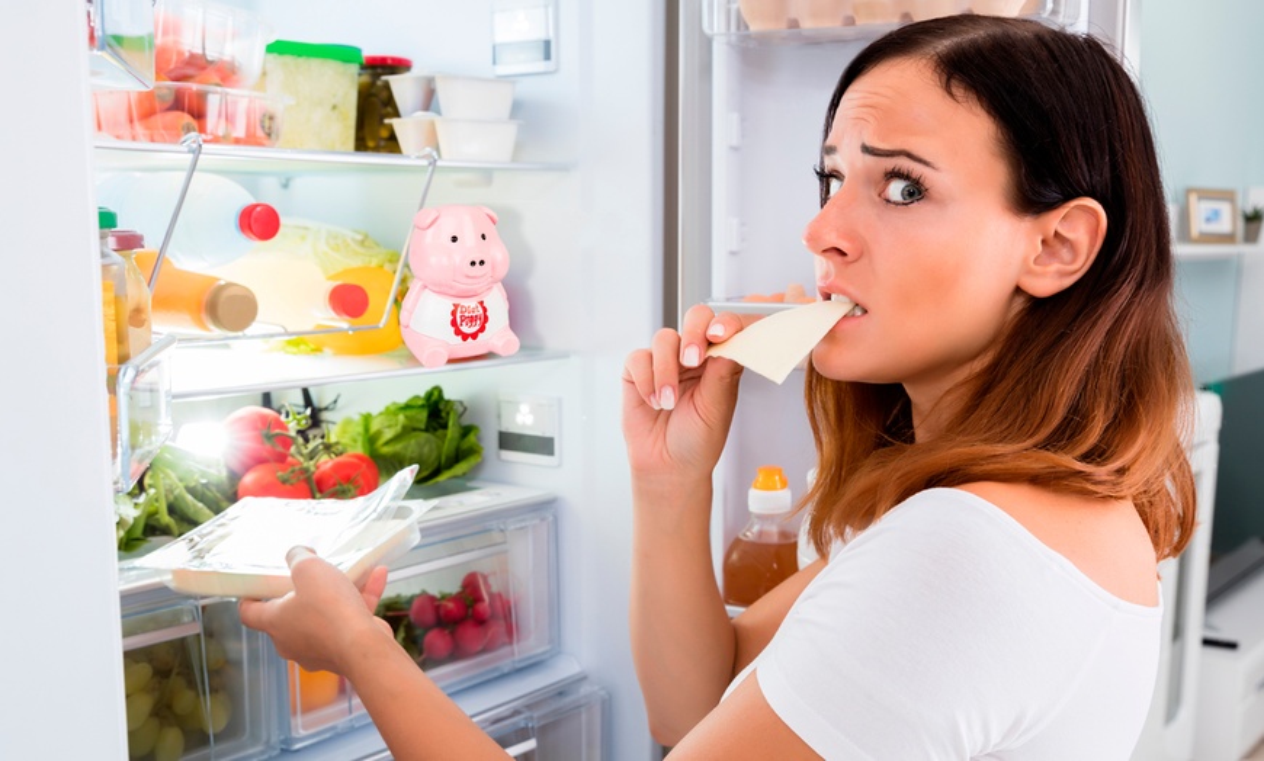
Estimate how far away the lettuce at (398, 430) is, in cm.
186.3
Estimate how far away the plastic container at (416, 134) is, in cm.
174.6
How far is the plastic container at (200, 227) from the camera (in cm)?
154.5
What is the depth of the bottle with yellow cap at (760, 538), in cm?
165.7
